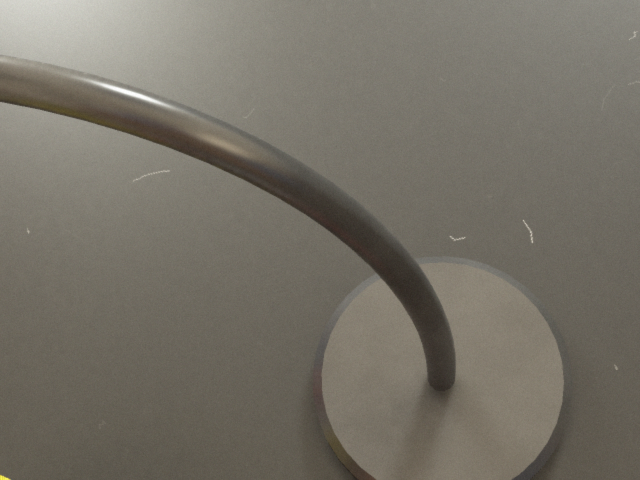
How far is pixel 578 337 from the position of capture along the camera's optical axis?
2.189 feet

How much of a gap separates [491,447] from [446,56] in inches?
8.94

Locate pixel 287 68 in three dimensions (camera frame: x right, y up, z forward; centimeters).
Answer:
(-1.9, 9.9, 72.8)

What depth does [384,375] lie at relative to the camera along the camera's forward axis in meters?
0.650

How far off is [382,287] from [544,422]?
0.108 m

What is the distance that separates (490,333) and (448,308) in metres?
0.025

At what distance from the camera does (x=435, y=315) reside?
52.0cm

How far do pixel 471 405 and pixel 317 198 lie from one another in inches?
10.20

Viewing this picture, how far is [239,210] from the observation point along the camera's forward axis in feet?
2.305

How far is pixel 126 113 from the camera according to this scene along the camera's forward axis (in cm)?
38.0

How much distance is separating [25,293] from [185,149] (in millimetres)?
335

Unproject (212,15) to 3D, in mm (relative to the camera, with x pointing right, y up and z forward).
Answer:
(-63, 131, 742)

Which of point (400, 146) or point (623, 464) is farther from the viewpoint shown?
point (400, 146)

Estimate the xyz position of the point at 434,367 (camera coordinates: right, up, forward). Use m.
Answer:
(0.054, -0.060, 0.596)

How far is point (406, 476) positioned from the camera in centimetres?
63.3

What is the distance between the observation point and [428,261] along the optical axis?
668 millimetres

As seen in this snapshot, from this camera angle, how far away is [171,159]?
2.345ft

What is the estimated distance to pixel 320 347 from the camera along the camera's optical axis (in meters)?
0.660
